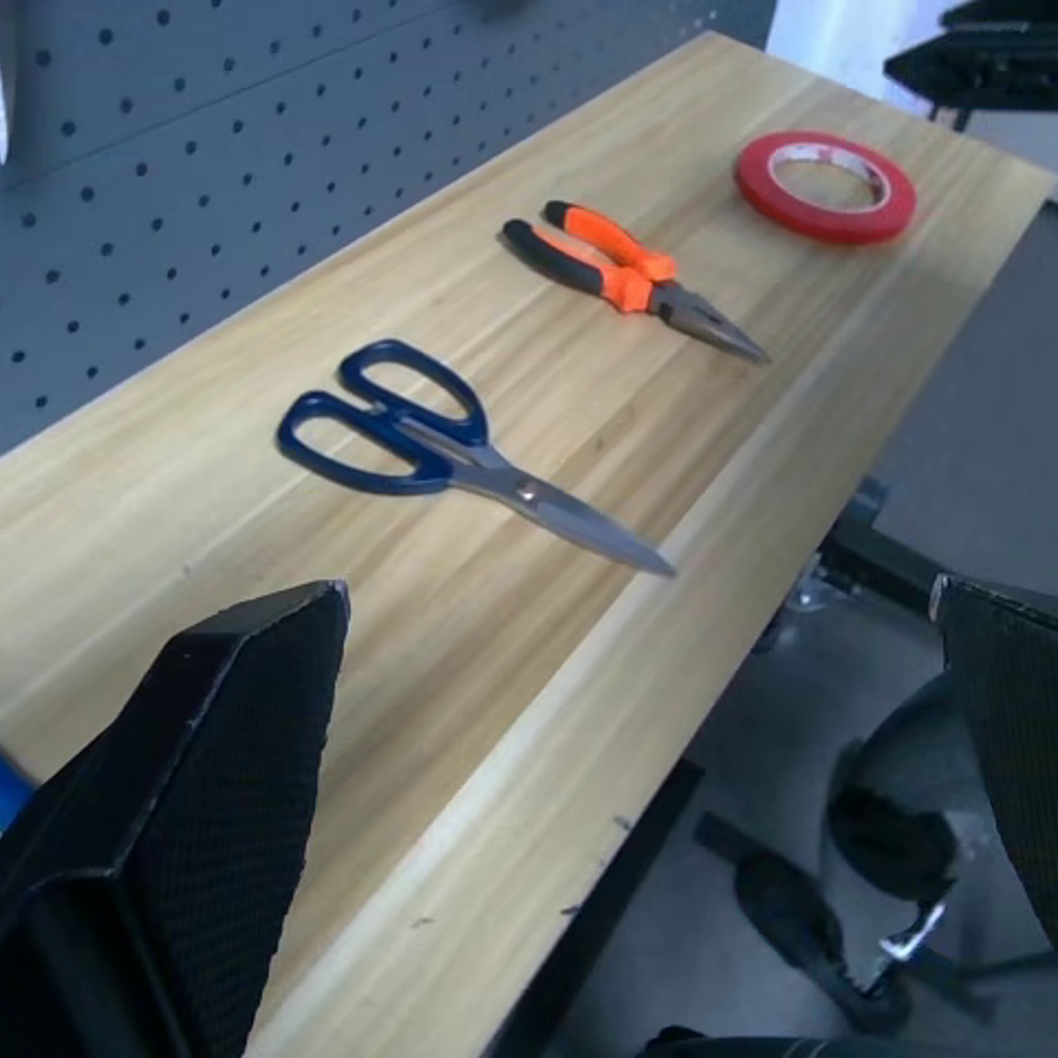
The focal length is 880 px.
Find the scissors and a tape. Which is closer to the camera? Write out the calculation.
Scissors: pixel (448, 450), depth ≈ 37.7 cm
Tape: pixel (880, 221), depth ≈ 50.9 cm
Compare the depths: 37.7 < 50.9
Closer: scissors
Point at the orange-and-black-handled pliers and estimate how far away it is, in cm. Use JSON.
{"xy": [635, 276], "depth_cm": 44.0}
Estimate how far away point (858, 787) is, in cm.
57.2
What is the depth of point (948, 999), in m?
0.840
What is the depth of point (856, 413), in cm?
41.7
